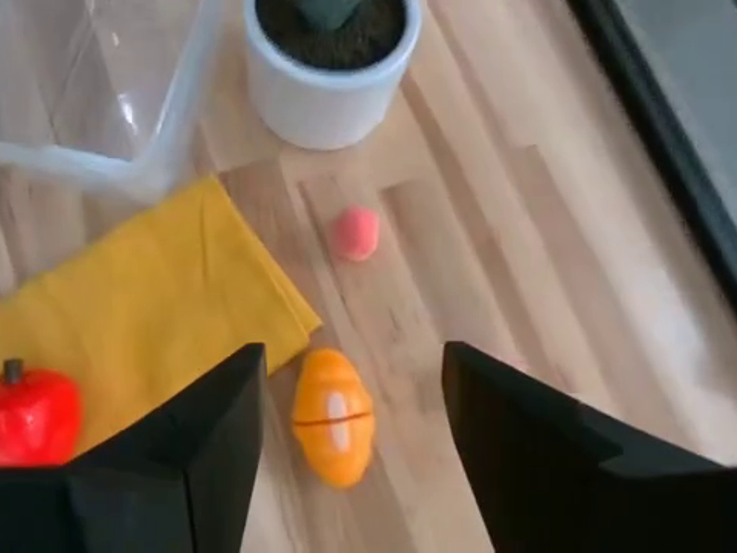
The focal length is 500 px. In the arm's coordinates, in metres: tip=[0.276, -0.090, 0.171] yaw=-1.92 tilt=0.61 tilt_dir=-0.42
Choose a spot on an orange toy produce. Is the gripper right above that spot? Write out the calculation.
Orange toy produce: pixel (332, 401)
Spot straight below the gripper: (319, 386)
Error right in the picture ≈ 0.006 m
Error up in the picture ≈ -0.008 m
Picture right, in the arm's axes = (cos(yaw), sin(yaw)) = (cos(-1.92), sin(-1.92)) = (-0.342, -0.940)
Picture up, in the arm's axes = (-sin(yaw), cos(yaw)) = (0.940, -0.342)
Move = error right × picture right + error up × picture up = 0.006 × (-0.342, -0.940) + (-0.008) × (0.940, -0.342) = (-0.010, -0.003) m
Target = tip + move = (0.276, -0.090) + (-0.010, -0.003) = (0.266, -0.093) m
Length of the move = √((-0.010)² + (-0.003)²) = 0.010 m
Lined up (within 0.02 m)? 0.010 < 0.02, so yes
